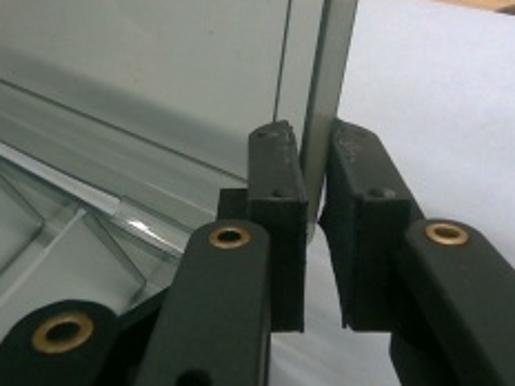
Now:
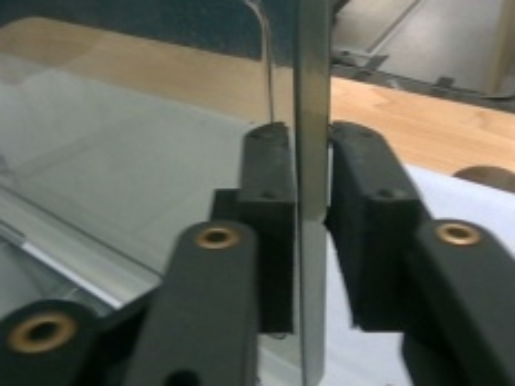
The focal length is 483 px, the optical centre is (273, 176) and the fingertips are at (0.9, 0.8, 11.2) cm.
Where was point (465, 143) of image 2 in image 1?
out of view
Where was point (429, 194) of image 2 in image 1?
[457, 32]
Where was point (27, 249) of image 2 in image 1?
out of view
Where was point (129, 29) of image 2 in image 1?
out of view
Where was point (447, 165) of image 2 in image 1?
[479, 2]
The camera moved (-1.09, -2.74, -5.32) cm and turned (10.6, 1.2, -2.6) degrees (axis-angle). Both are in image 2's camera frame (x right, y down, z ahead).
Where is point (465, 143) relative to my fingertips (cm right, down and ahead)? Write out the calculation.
Match in image 1: out of view, so can't triangulate
Estimated depth ≈ 31.7 cm
Right of the camera = (x - centre x) · depth / focal length = (465 - 273) · 31.7 / 483 = 12.6 cm
Down from the camera = (y - centre y) · depth / focal length = (143 - 176) · 31.7 / 483 = -2.2 cm
Offset = (right, down, depth) - fingertips = (12.6, -2.2, 31.7) - (0.9, 0.8, 11.2) = (11.7, -3.0, 20.5) cm
Between the fingers? no
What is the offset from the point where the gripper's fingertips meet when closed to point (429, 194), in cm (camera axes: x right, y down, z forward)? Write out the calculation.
Match in image 1: (457, 32)
Lens distortion: small
Corrected for the turn = (457, 32) rotated by (-10.6, -1.2, 2.6) degrees = (443, 134)
Parallax in y = 134 - 194 = -60 px
Pixels from centre = 134 - 176 = -42 px
Depth = (focal length · move down - pixels from centre · move ahead) / parallax = (483 · (-2.74) - (-42) · (-5.32)) / (-60) = (-1323.42 - 223.44) / (-60) = -1546.86 / (-60) = 25.8 cm
Right of the camera = (x - centre x) · depth / focal length = (429 - 273) · 25.8 / 483 = 8.3 cm
Down from the camera = (y - centre y) · depth / focal length = (194 - 176) · 25.8 / 483 = 1.0 cm
Offset = (right, down, depth) - fingertips = (8.3, 1.0, 25.8) - (0.9, 0.8, 11.2) = (7.4, 0.2, 14.6) cm
Between the fingers? no
